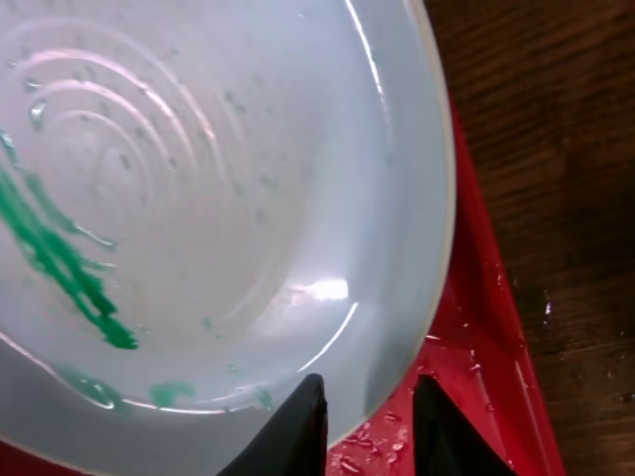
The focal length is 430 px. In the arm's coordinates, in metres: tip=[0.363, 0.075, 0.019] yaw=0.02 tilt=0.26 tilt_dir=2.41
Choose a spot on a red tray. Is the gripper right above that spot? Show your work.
Red tray: at (474, 352)
Going straight down, the gripper lands at: (383, 349)
Error right in the image ≈ 0.024 m
Error up in the image ≈ -0.003 m
Image right, in the arm's axes = (cos(yaw), sin(yaw)) = (cos(0.02), sin(0.02)) = (1.000, 0.020)
Image up, in the arm's axes = (-sin(yaw), cos(yaw)) = (-0.020, 1.000)
Move = error right × image right + error up × image up = 0.024 × (1.000, 0.020) + (-0.003) × (-0.020, 1.000) = (0.024, -0.003) m
Goal = tip + move = (0.363, 0.075) + (0.024, -0.003) = (0.387, 0.072) m
Length of the move = √(0.024² + (-0.003)²) = 0.024 m
Lined up (within 0.02 m)? 0.024 ≥ 0.02, so no
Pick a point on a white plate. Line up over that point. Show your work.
White plate: at (224, 126)
Going straight down, the gripper lands at: (383, 349)
Error right in the image ≈ -0.043 m
Error up in the image ≈ 0.057 m
Image right, in the arm's axes = (cos(yaw), sin(yaw)) = (cos(0.02), sin(0.02)) = (1.000, 0.020)
Image up, in the arm's axes = (-sin(yaw), cos(yaw)) = (-0.020, 1.000)
Move = error right × image right + error up × image up = -0.043 × (1.000, 0.020) + 0.057 × (-0.020, 1.000) = (-0.044, 0.056) m
Goal = tip + move = (0.363, 0.075) + (-0.044, 0.056) = (0.319, 0.131) m
Length of the move = √((-0.044)² + 0.056²) = 0.071 m
Lined up to begin with (within 0.02 m)? 0.071 ≥ 0.02, so no
